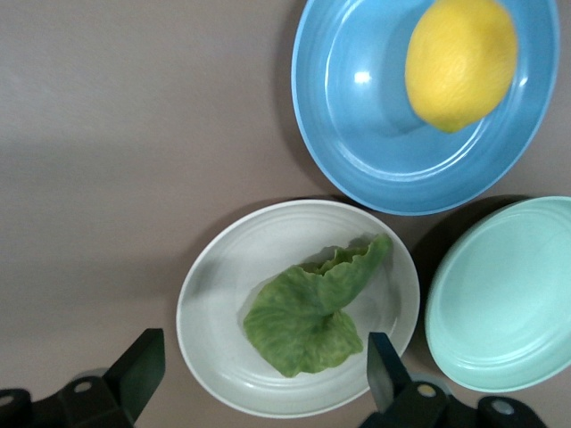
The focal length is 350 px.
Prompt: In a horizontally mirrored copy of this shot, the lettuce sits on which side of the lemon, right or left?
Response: Right.

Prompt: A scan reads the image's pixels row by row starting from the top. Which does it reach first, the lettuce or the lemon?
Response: The lemon.

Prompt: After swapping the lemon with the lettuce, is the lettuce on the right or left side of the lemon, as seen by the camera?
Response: Right.

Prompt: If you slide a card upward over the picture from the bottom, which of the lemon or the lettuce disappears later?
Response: The lemon.

